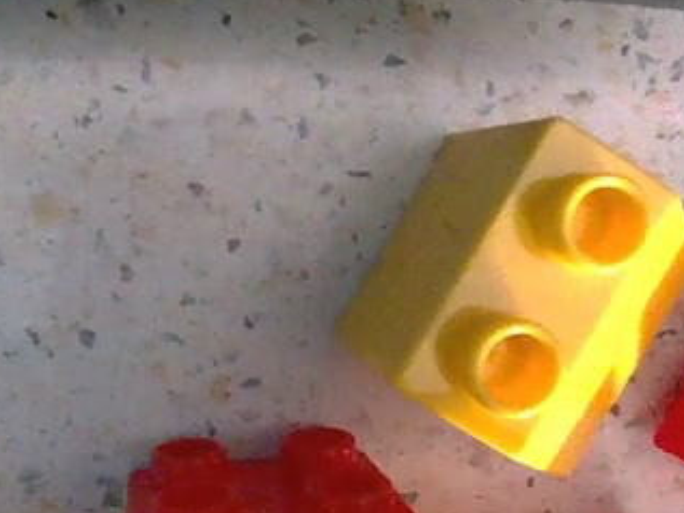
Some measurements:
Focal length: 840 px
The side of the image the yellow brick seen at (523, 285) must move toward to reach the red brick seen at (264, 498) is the left.
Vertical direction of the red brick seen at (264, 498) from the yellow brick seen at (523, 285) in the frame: down
